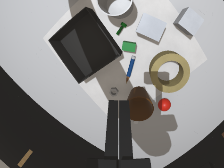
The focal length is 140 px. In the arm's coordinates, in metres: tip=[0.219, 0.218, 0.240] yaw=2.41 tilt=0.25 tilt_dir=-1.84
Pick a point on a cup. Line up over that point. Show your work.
Cup: pixel (140, 104)
Spot straight below the gripper: (130, 53)
Error right in the image ≈ 0.037 m
Error up in the image ≈ -0.160 m
Image right, in the arm's axes = (cos(yaw), sin(yaw)) = (cos(2.41), sin(2.41)) = (-0.744, 0.668)
Image up, in the arm's axes = (-sin(yaw), cos(yaw)) = (-0.668, -0.744)
Move = error right × image right + error up × image up = 0.037 × (-0.744, 0.668) + (-0.160) × (-0.668, -0.744) = (0.079, 0.144) m
New position = tip + move = (0.219, 0.218) + (0.079, 0.144) = (0.298, 0.362) m
Length of the move = √(0.079² + 0.144²) = 0.164 m
Lined up before the move (within 0.02 m)? 0.164 ≥ 0.02, so no
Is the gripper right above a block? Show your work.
Block: pixel (128, 46)
Spot straight below the gripper: (130, 53)
Error right in the image ≈ -0.003 m
Error up in the image ≈ 0.026 m
Image right, in the arm's axes = (cos(yaw), sin(yaw)) = (cos(2.41), sin(2.41)) = (-0.744, 0.668)
Image up, in the arm's axes = (-sin(yaw), cos(yaw)) = (-0.668, -0.744)
Move = error right × image right + error up × image up = -0.003 × (-0.744, 0.668) + 0.026 × (-0.668, -0.744) = (-0.015, -0.021) m
New position = tip + move = (0.219, 0.218) + (-0.015, -0.021) = (0.204, 0.197) m
Length of the move = √((-0.015)² + (-0.021)²) = 0.026 m
Lined up (within 0.02 m)? 0.026 ≥ 0.02, so no
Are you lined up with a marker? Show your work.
Marker: pixel (130, 68)
Spot straight below the gripper: (130, 53)
Error right in the image ≈ 0.003 m
Error up in the image ≈ -0.042 m
Image right, in the arm's axes = (cos(yaw), sin(yaw)) = (cos(2.41), sin(2.41)) = (-0.744, 0.668)
Image up, in the arm's axes = (-sin(yaw), cos(yaw)) = (-0.668, -0.744)
Move = error right × image right + error up × image up = 0.003 × (-0.744, 0.668) + (-0.042) × (-0.668, -0.744) = (0.026, 0.033) m
New position = tip + move = (0.219, 0.218) + (0.026, 0.033) = (0.245, 0.251) m
Length of the move = √(0.026² + 0.033²) = 0.042 m
Lined up (within 0.02 m)? 0.042 ≥ 0.02, so no
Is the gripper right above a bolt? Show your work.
Bolt: pixel (121, 27)
Spot straight below the gripper: (130, 53)
Error right in the image ≈ -0.026 m
Error up in the image ≈ 0.075 m
Image right, in the arm's axes = (cos(yaw), sin(yaw)) = (cos(2.41), sin(2.41)) = (-0.744, 0.668)
Image up, in the arm's axes = (-sin(yaw), cos(yaw)) = (-0.668, -0.744)
Move = error right × image right + error up × image up = -0.026 × (-0.744, 0.668) + 0.075 × (-0.668, -0.744) = (-0.031, -0.073) m
New position = tip + move = (0.219, 0.218) + (-0.031, -0.073) = (0.188, 0.145) m
Length of the move = √((-0.031)² + (-0.073)²) = 0.079 m
Lined up (within 0.02 m)? 0.079 ≥ 0.02, so no
